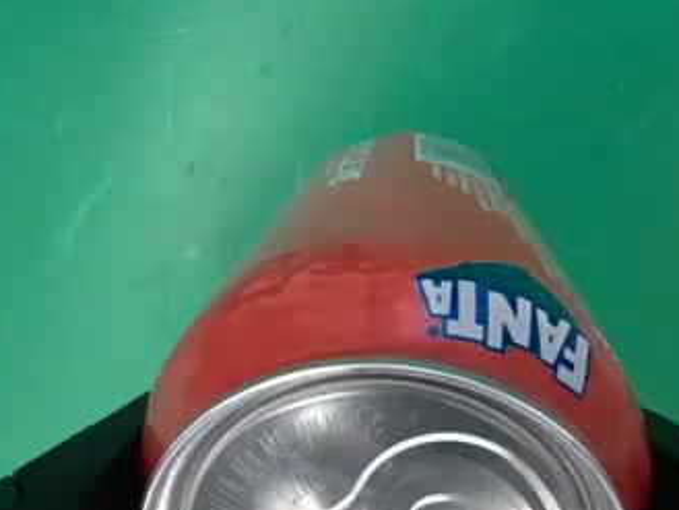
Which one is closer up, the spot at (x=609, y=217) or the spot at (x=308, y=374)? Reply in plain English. The nearer one is the spot at (x=308, y=374).
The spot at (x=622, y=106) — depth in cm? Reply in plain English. 23.1 centimetres, roughly.
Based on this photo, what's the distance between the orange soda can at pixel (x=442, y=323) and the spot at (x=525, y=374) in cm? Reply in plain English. It's about 1.0 centimetres.
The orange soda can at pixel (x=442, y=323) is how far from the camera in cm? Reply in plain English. It's about 6.9 centimetres away.
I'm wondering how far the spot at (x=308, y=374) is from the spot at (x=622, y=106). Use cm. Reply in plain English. Somewhere around 20.1 centimetres.
